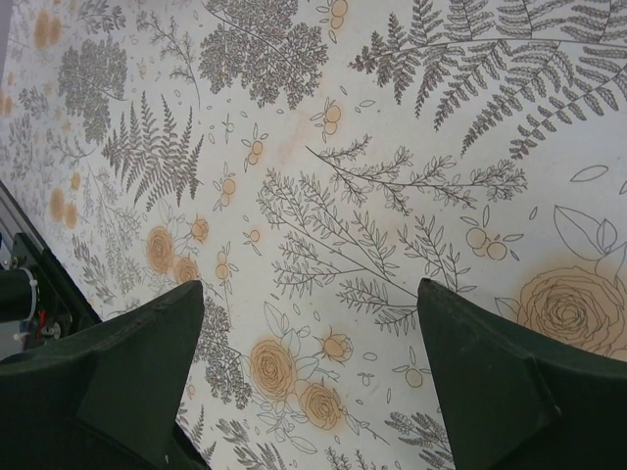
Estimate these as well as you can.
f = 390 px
- How far from the camera would you say the spot at x=184, y=253 is (cm)?
- The spot at x=184, y=253 sits about 30.4 centimeters away.
- which is deeper the spot at x=80, y=308 or the spot at x=158, y=273
- It's the spot at x=80, y=308.
- How far is the spot at x=433, y=158 from where the picture was taken (cm)?
- About 18.7 centimeters from the camera.
- what's the gap in depth from the spot at x=129, y=419 to the spot at x=116, y=89
(Unit: cm)
- Around 27.5 centimeters deeper.
- Find out if the spot at x=132, y=302 is farther than 50 centimeters from the camera
(Y/N)
- N.
